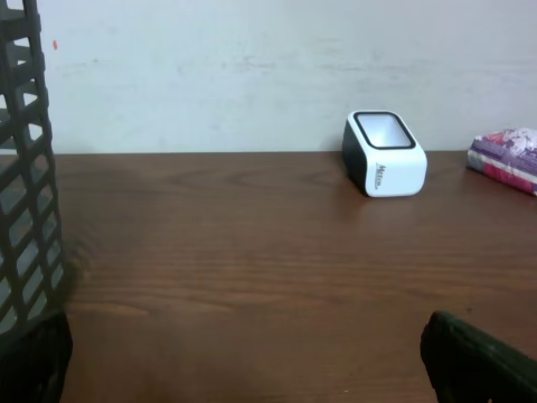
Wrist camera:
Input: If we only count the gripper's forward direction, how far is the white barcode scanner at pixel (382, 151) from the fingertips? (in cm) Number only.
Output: 39.6
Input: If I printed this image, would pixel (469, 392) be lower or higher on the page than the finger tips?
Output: lower
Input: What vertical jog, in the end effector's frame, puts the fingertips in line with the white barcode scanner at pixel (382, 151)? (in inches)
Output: down by 3.2
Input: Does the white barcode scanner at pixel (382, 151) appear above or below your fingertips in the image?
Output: above
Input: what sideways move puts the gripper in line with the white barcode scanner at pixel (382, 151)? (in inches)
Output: right by 7.2
